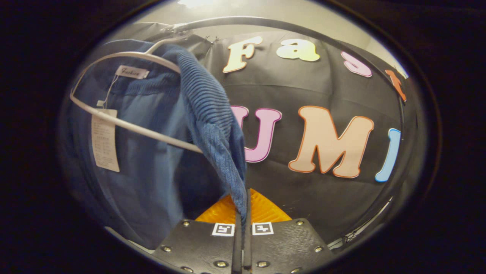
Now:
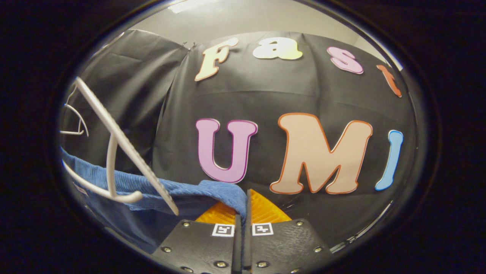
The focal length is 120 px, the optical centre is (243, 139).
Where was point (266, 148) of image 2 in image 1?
[287, 132]
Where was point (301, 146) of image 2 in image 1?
[315, 132]
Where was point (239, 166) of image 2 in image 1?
[263, 146]
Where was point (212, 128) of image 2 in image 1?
[241, 113]
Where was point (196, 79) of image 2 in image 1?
[224, 71]
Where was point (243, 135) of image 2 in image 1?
[269, 121]
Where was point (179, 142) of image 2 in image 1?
hidden
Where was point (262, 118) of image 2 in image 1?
[285, 108]
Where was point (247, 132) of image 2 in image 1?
[272, 118]
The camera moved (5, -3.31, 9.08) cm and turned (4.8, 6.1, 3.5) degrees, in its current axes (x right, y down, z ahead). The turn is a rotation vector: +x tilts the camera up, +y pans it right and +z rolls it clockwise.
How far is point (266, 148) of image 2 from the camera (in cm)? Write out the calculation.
In image 1: (287, 132)
Lens distortion: small
Corrected for the turn = (287, 132) rotated by (-4.8, -6.1, -3.5) degrees = (273, 140)
Shift in y = 140 - 148 = -8 px, too small to triangulate
Depth by eye ≈ 37.3 cm
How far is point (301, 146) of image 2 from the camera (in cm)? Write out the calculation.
In image 1: (315, 132)
Lens distortion: too large to triangulate
Depth by eye ≈ 31.6 cm
